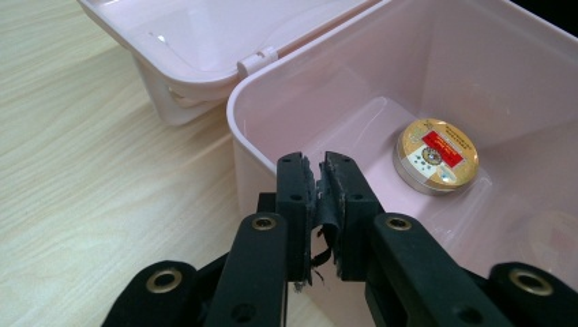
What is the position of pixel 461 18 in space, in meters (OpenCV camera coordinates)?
(0.132, -0.111, 0.225)

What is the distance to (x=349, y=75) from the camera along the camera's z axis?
0.727 feet

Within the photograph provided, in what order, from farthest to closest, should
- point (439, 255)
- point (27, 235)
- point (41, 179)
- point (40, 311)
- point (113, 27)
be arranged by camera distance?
point (41, 179)
point (27, 235)
point (40, 311)
point (113, 27)
point (439, 255)

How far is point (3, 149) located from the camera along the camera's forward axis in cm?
23.6

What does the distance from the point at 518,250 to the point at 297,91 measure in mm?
230

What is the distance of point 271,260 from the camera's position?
60 millimetres

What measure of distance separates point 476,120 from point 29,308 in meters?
0.365

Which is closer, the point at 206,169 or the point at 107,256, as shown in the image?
the point at 107,256

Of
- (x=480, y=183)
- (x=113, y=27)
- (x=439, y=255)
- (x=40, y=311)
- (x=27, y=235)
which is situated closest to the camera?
(x=439, y=255)

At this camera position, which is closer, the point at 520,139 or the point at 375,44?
the point at 375,44

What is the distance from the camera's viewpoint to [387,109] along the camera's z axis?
0.306m

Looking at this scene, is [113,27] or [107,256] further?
[107,256]

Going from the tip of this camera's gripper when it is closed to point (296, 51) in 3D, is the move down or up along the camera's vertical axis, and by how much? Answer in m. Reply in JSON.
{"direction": "up", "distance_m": 0.064}

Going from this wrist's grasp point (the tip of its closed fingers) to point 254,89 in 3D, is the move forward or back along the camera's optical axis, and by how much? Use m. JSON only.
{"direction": "forward", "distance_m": 0.027}

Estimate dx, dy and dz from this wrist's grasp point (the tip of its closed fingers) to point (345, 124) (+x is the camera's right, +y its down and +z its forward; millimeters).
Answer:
(46, -46, 176)

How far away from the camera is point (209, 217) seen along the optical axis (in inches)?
9.07

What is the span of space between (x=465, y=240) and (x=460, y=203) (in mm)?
33

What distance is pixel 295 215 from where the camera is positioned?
8.0 cm

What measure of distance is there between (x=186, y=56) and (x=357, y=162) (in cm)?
16.8

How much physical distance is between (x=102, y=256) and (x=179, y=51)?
5.96 inches

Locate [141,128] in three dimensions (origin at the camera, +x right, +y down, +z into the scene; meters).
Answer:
(-0.131, -0.031, 0.261)

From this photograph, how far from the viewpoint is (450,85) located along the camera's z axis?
0.261m

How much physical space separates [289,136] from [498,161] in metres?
0.193

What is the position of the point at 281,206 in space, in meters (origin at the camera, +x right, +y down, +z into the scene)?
(-0.002, 0.012, 0.080)

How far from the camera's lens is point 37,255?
202 mm

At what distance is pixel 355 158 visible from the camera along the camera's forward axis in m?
0.273

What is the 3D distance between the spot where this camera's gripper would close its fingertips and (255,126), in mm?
66
